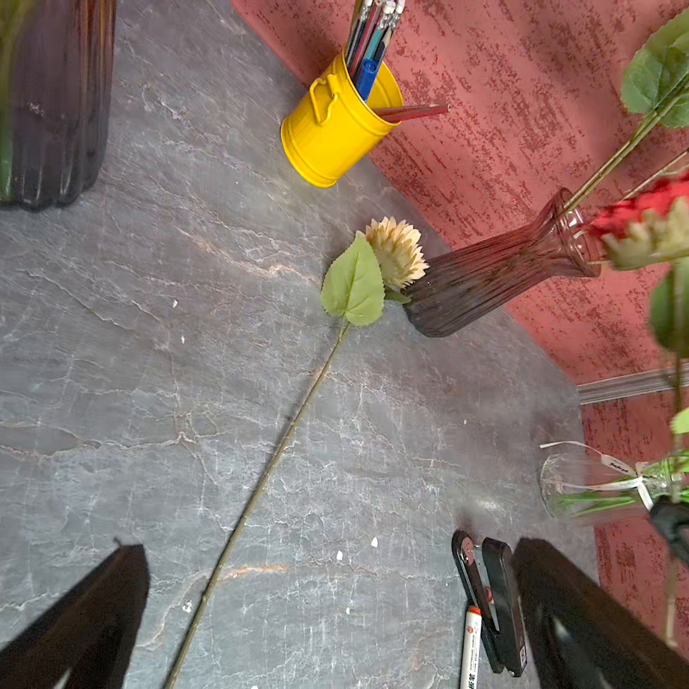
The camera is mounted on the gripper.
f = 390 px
Am I right that the leaf at 353,278 is wider than 2.7 centimeters? Answer yes or no.

Yes

Depth-wise, which is further back, the dark ribbed vase at 5,75 or the leaf at 353,278? Tell me briefly.

My answer is the leaf.

Estimate the distance from the camera to the cream sunflower at 391,237. Tell me briefly.

Roughly 45.6 centimeters.

